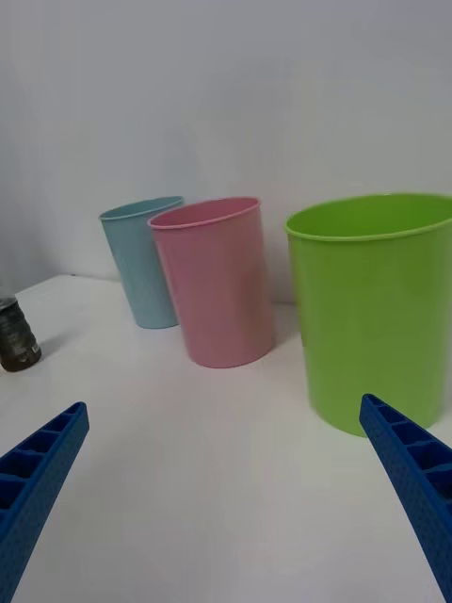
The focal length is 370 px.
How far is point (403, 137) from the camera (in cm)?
43.9
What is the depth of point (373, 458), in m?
0.356
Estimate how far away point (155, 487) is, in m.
0.381
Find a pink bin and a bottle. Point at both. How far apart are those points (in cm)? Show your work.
Pink bin: at (216, 270), depth ~ 46.0 cm
Bottle: at (18, 346), depth ~ 63.2 cm
Offset across the image ~ 36.1 cm
Depth offset = 63.2 - 46.0 = 17.2 cm
Distance = sqrt(offset across the image**2 + depth offset**2) = sqrt(36.1**2 + 17.2**2) = 40.0 cm
